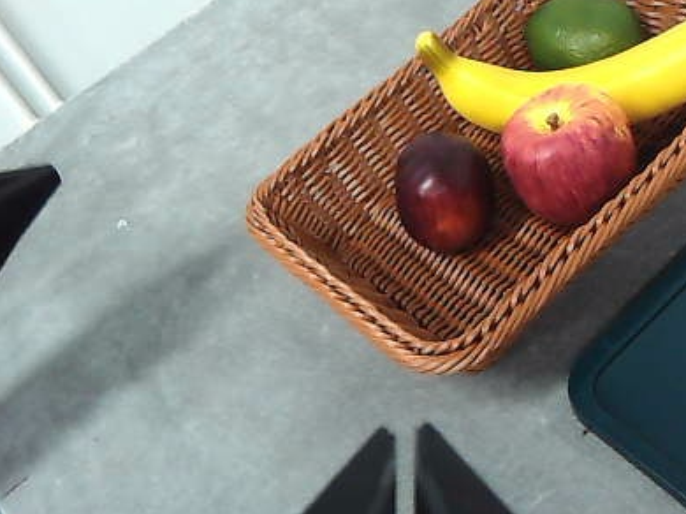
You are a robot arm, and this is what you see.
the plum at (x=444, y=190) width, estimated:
5.3 centimetres
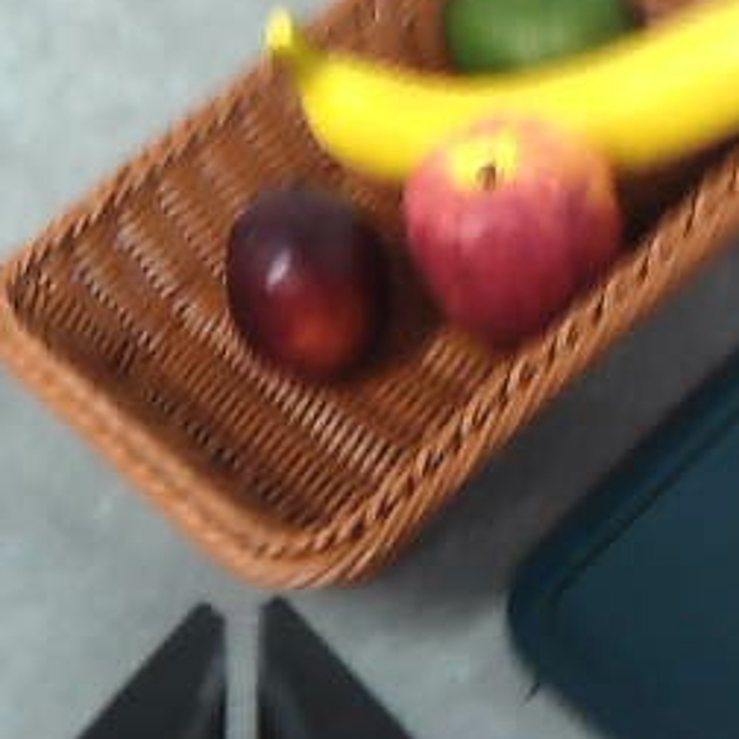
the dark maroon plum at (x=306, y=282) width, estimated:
5.3 centimetres
